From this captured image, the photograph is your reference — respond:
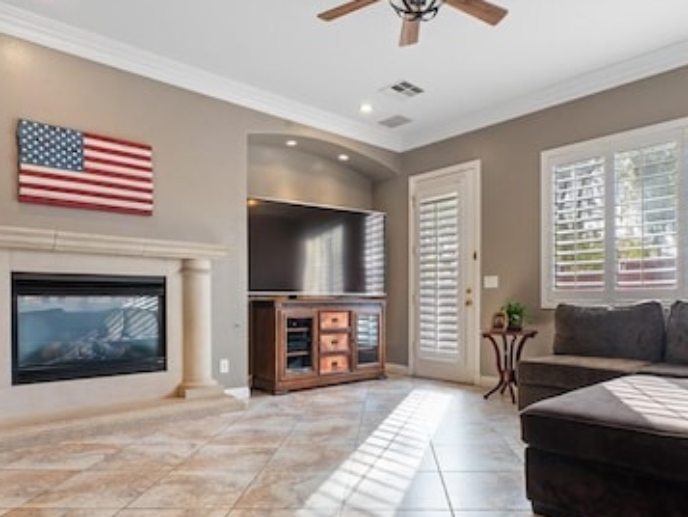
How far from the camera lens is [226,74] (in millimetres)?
4558

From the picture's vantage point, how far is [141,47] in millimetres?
4140

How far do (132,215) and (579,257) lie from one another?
3.76 m

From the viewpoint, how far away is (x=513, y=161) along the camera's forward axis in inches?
194

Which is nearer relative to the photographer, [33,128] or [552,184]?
[33,128]

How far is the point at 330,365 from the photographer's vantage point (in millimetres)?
5207

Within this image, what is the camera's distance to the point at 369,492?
222cm

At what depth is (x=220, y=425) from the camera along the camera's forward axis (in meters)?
3.64

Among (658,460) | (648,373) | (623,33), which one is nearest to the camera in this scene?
(658,460)

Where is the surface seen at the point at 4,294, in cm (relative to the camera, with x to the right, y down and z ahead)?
(-221, 26, 352)

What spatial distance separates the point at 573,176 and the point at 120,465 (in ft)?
13.6

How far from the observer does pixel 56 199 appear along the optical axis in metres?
3.82

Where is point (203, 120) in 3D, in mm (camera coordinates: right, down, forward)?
(-1176, -1162, 4588)

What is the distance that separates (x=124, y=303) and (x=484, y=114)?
3809 millimetres

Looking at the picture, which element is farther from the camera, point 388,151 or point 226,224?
point 388,151

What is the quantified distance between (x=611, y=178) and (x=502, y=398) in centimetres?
215

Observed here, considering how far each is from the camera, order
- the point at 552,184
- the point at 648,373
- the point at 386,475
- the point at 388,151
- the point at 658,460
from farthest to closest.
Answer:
1. the point at 388,151
2. the point at 552,184
3. the point at 648,373
4. the point at 386,475
5. the point at 658,460

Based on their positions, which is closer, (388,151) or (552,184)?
(552,184)

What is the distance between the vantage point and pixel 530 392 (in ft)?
11.8

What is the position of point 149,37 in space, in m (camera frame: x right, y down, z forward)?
(-1.39, -1.59, 3.98)

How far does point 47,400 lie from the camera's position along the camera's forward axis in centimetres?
359

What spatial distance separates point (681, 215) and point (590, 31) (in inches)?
60.0

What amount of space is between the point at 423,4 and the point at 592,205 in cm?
236
